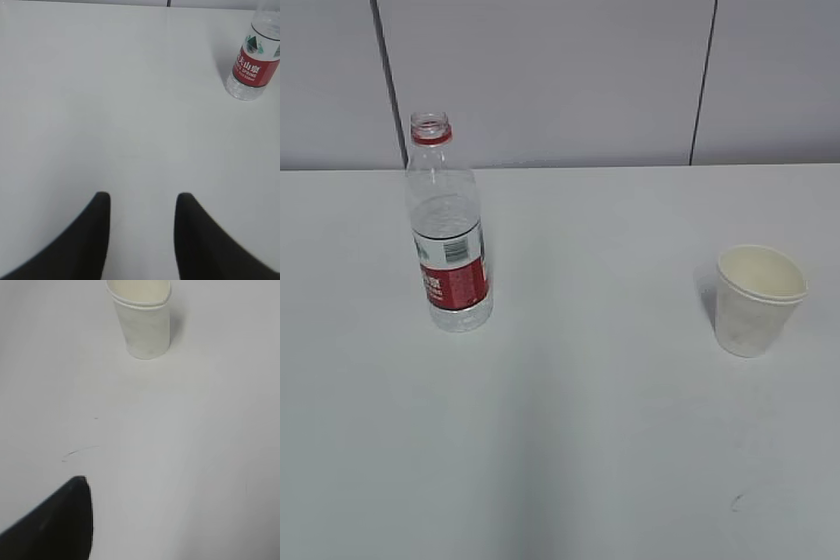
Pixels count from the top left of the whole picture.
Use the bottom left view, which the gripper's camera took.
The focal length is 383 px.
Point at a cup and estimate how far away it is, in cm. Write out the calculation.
Position in the image: (140, 308)
Endpoints: (118, 317), (168, 300)
Span in pixels = √((168 - 118)² + (317 - 300)²) = 53 px
Physical span ≈ 5.8 cm
Distance from the camera = focal length × physical span / span in pixels = 383 × 5.8 / 53 = 41.9 cm
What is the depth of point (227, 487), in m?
0.36
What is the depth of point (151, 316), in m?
0.40
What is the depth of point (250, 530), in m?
0.34
